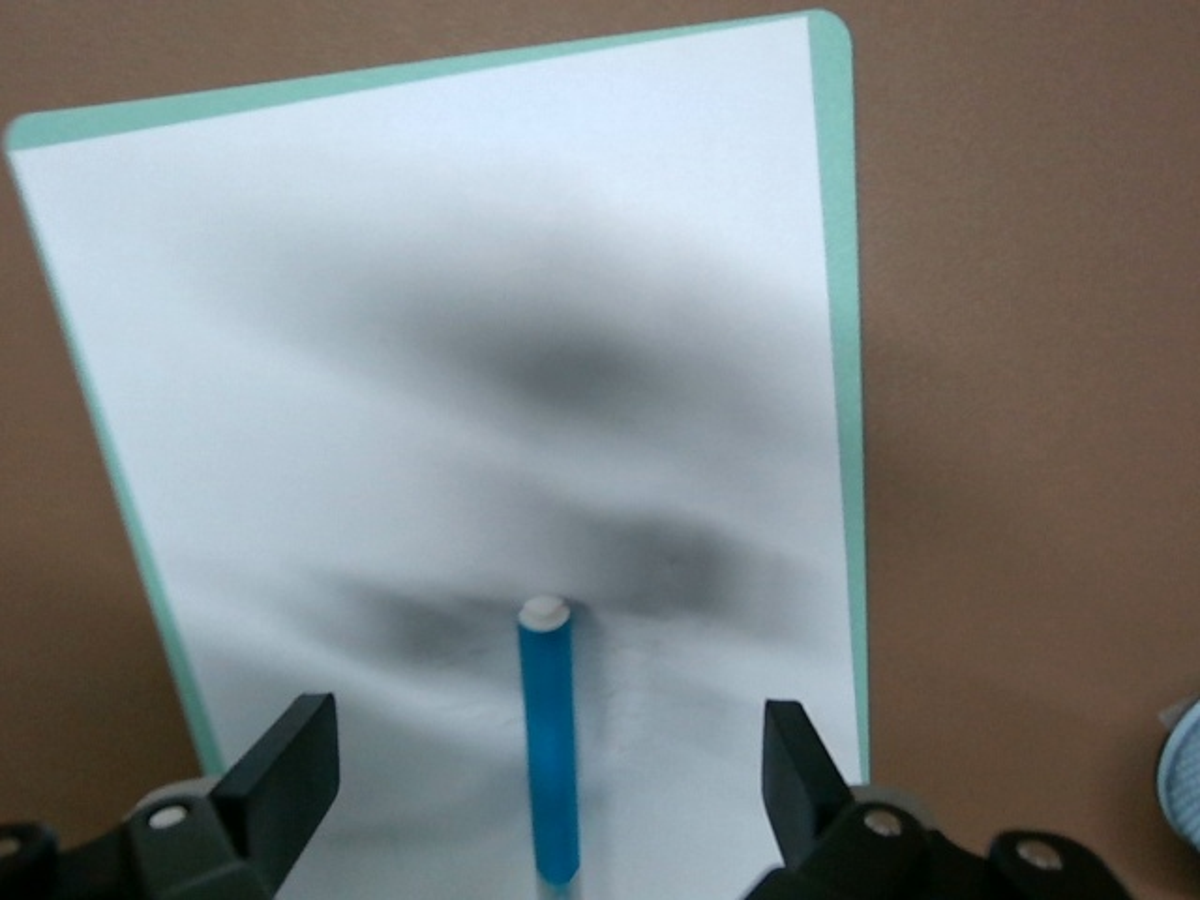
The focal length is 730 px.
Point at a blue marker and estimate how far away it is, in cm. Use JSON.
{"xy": [544, 623], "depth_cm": 21.5}
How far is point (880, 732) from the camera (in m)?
0.239
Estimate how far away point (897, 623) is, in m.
0.228
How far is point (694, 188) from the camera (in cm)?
19.3
